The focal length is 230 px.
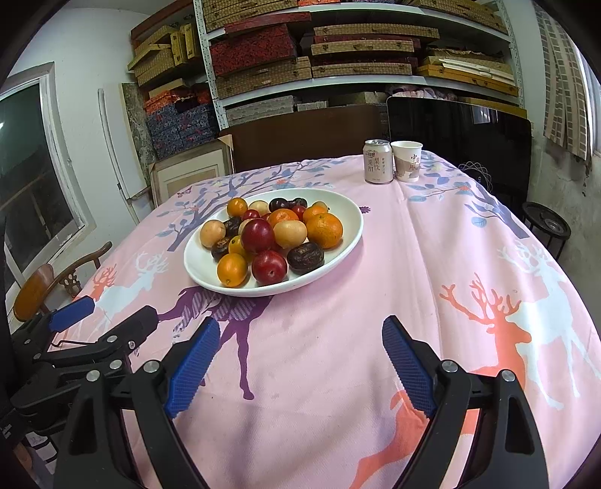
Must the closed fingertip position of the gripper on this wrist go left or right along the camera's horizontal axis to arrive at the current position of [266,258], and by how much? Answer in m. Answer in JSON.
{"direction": "left", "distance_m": 0.039}

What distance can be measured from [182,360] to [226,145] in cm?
131.3

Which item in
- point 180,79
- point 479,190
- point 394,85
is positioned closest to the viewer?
point 479,190

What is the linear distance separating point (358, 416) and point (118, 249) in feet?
1.89

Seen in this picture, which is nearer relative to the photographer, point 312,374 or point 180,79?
point 312,374

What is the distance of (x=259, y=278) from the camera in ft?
0.81

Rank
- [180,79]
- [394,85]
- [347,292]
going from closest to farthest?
[347,292] < [394,85] < [180,79]

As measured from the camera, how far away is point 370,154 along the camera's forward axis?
0.43m

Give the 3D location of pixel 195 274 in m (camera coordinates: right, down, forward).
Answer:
(-0.132, 0.021, 0.265)

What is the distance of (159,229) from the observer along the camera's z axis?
1.547 feet

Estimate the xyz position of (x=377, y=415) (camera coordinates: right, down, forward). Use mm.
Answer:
(56, 118, 137)

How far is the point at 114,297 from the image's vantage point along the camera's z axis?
0.968ft

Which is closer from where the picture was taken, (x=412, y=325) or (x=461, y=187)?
(x=412, y=325)

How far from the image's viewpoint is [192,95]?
4.155ft

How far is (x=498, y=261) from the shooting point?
0.713 ft

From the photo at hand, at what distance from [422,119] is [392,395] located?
118.8cm

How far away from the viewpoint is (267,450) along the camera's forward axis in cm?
12.7

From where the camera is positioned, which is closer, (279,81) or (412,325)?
(412,325)

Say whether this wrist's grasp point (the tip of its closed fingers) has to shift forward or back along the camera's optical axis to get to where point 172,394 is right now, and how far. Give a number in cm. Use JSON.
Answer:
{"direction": "back", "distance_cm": 7.0}

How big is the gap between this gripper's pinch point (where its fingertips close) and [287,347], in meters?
0.09

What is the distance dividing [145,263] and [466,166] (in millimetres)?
1403

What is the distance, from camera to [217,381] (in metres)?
0.18

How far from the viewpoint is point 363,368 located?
0.17 m

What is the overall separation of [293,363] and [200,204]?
48.8cm

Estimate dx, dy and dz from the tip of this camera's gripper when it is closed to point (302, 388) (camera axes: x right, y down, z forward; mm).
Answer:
(-1, 71, 41)

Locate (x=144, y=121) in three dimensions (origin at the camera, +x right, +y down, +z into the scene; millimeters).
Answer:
(-1120, -965, 1149)

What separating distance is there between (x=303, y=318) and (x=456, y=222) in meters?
0.26
